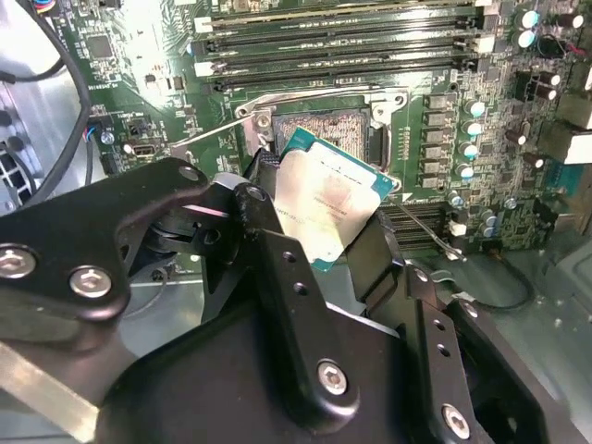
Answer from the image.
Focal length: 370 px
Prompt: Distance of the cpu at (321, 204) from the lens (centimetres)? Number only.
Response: 14.9

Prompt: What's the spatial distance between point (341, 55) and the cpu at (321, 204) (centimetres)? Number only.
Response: 10.5

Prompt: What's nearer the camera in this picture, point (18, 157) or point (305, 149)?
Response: point (305, 149)

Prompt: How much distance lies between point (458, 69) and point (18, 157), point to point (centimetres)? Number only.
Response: 28.9

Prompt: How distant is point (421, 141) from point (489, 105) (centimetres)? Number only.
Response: 4.5

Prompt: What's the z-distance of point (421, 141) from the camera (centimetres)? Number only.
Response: 23.2

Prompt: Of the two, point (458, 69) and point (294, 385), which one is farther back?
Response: point (458, 69)

